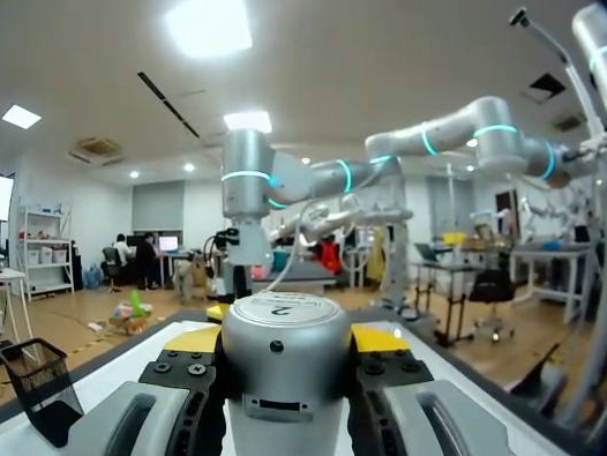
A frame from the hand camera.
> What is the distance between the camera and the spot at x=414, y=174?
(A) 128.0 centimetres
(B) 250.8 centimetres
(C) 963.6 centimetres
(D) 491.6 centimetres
D
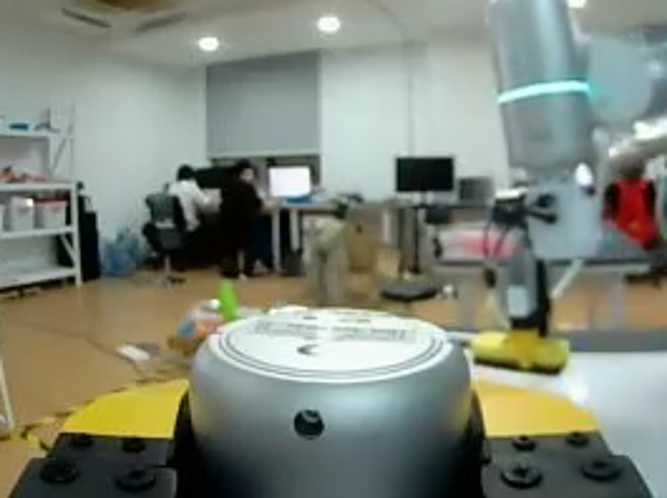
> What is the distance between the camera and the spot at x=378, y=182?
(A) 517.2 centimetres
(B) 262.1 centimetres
A
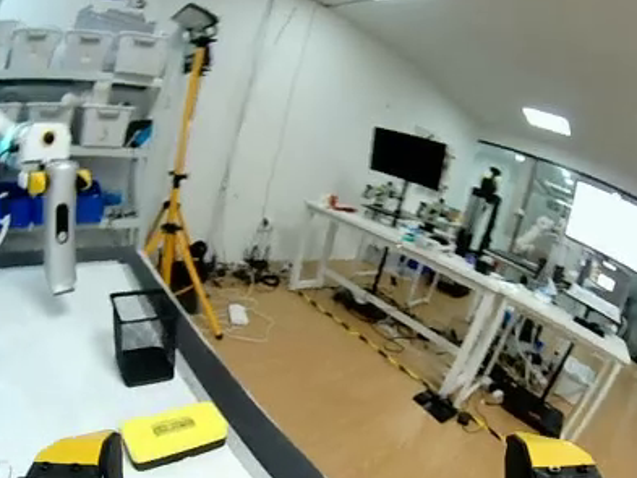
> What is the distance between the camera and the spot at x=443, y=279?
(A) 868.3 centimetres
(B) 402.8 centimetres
B
